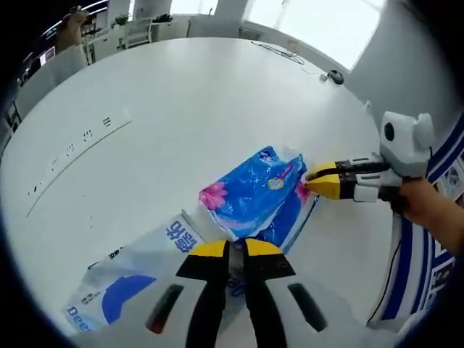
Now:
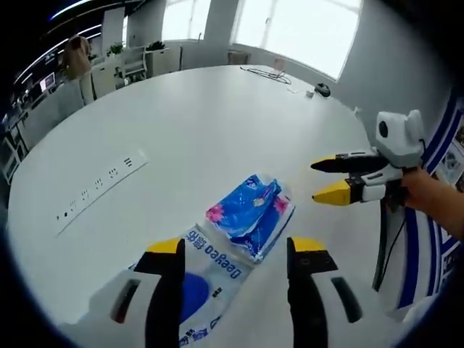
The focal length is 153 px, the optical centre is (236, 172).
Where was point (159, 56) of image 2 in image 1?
[165, 28]
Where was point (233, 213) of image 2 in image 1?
[240, 197]
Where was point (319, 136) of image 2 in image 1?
[336, 119]
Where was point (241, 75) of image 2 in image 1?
[252, 49]
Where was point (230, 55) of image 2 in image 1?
[241, 31]
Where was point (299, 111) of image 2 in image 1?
[315, 90]
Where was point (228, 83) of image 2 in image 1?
[238, 51]
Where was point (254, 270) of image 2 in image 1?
hidden
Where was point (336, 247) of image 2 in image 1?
[356, 250]
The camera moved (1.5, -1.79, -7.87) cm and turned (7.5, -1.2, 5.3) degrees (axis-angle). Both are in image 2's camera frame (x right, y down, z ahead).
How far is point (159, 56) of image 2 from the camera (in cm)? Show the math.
Same point in image 1: (165, 28)
Lens distortion: too large to triangulate
Depth by eye ≈ 198.1 cm
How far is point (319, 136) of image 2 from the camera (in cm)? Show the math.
Same point in image 1: (336, 119)
Lens distortion: too large to triangulate
Depth by eye ≈ 48.9 cm
